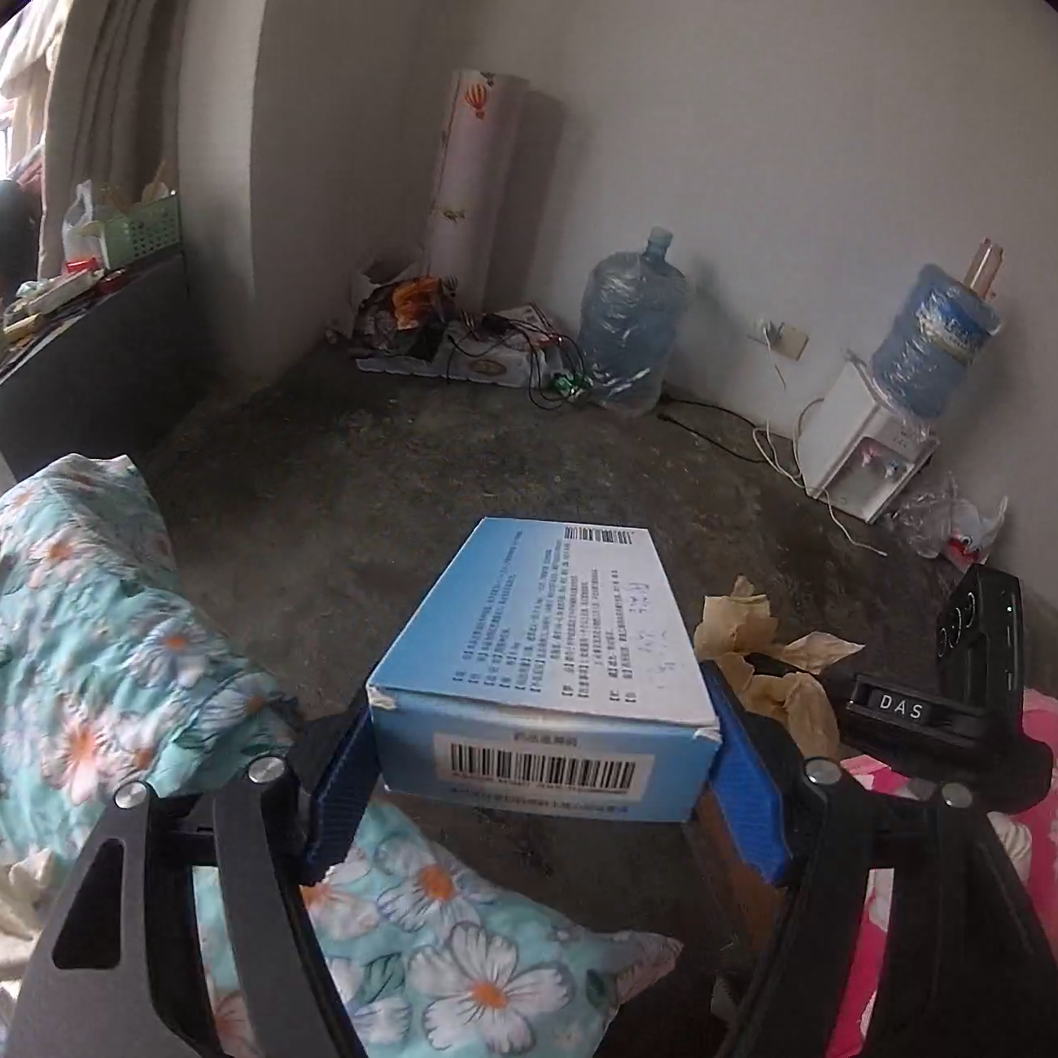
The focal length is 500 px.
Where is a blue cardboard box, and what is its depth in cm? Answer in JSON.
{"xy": [554, 644], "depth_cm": 11.5}
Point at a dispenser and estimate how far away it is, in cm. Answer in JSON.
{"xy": [872, 443], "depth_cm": 109.7}
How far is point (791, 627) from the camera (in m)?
0.982
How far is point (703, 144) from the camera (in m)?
0.905
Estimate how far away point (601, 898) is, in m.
0.605
